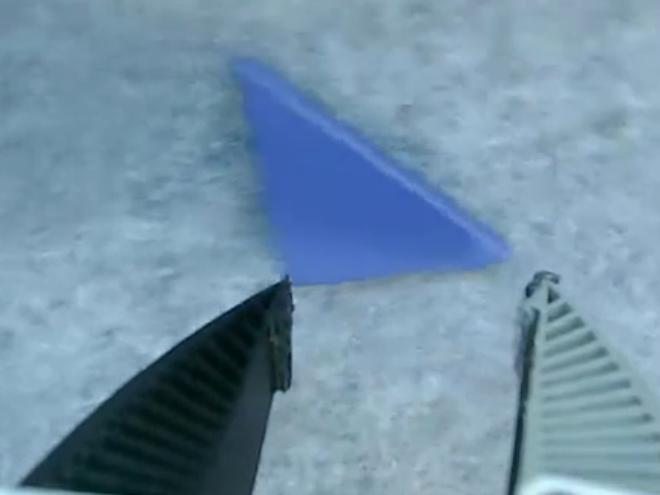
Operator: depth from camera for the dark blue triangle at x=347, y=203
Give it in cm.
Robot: 13.6 cm
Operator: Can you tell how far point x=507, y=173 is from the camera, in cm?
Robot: 13.4 cm
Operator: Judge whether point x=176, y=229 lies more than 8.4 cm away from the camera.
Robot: Yes
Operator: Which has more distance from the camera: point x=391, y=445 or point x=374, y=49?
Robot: Point x=391, y=445
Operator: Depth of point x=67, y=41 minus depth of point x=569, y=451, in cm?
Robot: 3.8 cm
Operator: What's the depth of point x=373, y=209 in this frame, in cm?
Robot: 13.6 cm
